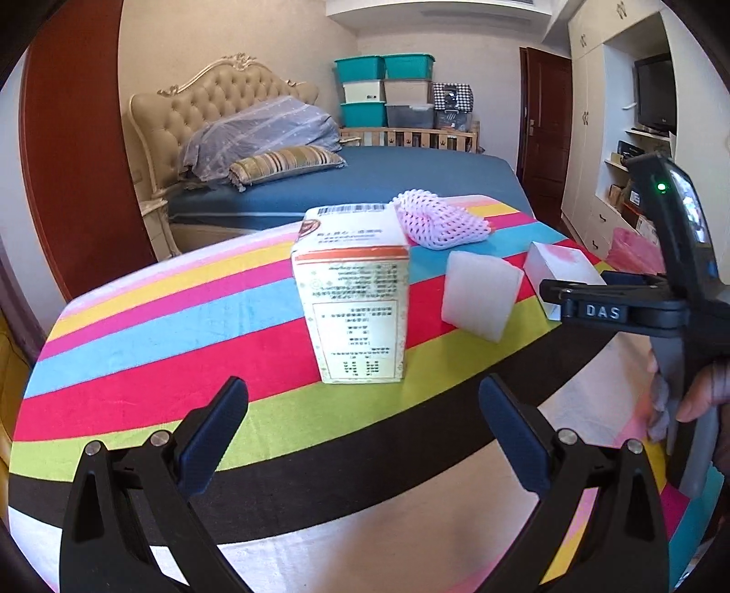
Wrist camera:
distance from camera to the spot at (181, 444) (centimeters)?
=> The depth is 6.2 cm.
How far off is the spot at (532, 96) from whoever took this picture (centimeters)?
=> Approximately 241.8 cm.
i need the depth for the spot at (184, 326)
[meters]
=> I'd estimate 0.226 m.
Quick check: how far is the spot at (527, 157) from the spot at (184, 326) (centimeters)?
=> They're about 406.8 cm apart.
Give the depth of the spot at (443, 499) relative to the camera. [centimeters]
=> 11.3 cm or so.
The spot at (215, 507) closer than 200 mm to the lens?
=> yes
